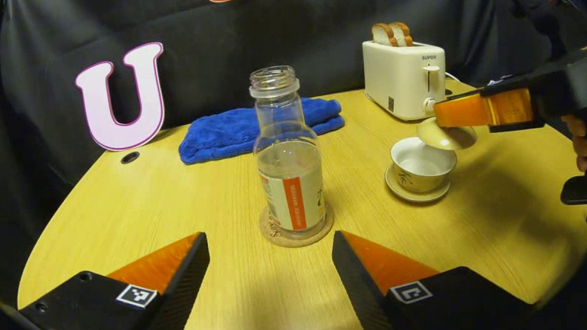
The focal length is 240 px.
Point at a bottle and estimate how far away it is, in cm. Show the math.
Position in the image: (287, 155)
Edges: (256, 159), (317, 145)
Span in the image = √((317 - 256)² + (159 - 145)²) = 63 px
Actual span ≈ 5.2 cm
Distance = focal length × actual span / span in the image = 240 × 5.2 / 63 = 19.8 cm
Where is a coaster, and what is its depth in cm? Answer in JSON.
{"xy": [271, 231], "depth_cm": 25.4}
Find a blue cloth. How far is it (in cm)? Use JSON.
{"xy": [221, 134], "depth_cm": 45.8}
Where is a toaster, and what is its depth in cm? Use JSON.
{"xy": [403, 70], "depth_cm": 37.5}
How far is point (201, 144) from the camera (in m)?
0.446
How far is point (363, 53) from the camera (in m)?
0.522
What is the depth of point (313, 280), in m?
0.188
